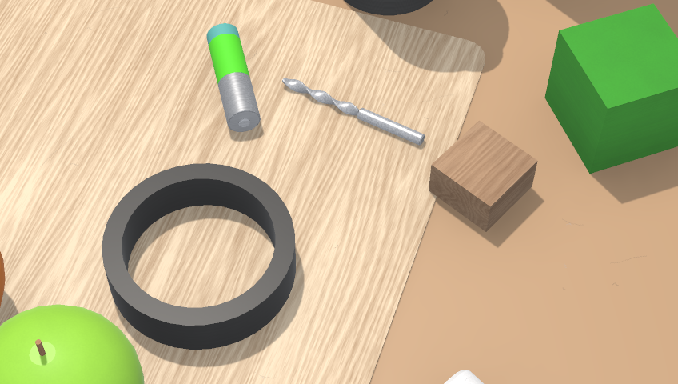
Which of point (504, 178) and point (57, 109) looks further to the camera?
point (57, 109)

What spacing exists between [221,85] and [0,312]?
0.17m

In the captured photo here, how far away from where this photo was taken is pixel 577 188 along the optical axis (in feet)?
2.31

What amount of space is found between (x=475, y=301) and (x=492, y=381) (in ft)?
0.15

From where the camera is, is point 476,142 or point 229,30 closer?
point 476,142

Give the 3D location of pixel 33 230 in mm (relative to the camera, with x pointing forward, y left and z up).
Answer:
(685, 159, -20)

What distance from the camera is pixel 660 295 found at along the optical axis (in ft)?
2.19

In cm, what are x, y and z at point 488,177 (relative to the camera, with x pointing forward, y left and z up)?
(67.7, -7.7, 0.8)

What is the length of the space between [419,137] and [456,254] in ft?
0.24

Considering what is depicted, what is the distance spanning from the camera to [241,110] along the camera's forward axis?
2.323 feet

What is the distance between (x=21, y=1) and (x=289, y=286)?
0.26m

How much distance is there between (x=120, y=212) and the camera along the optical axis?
26.09 inches

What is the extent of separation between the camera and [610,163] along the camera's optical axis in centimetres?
70.8

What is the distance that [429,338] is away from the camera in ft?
2.14

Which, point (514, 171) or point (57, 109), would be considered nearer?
point (514, 171)

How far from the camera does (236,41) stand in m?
0.74

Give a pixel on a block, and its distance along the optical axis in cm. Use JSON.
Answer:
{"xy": [482, 175], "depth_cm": 67.8}

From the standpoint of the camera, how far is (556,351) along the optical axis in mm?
647
